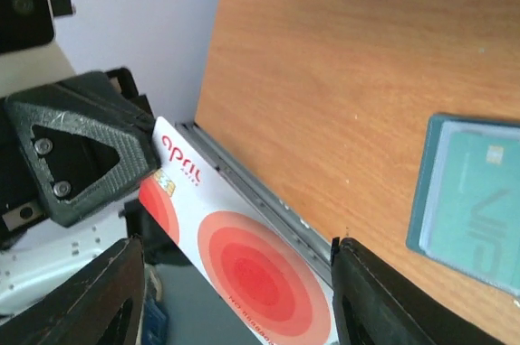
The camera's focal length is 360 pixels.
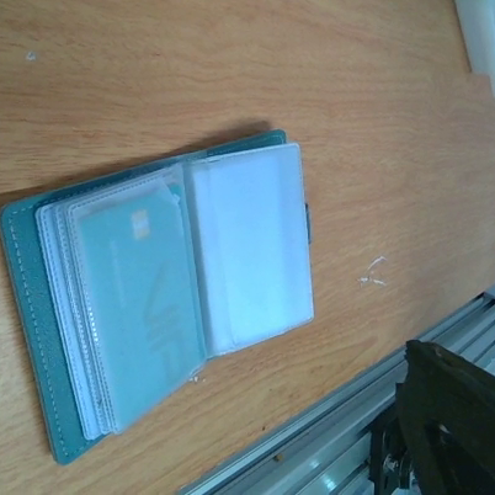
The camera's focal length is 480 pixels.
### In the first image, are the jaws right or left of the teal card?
left

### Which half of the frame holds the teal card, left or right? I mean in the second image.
left

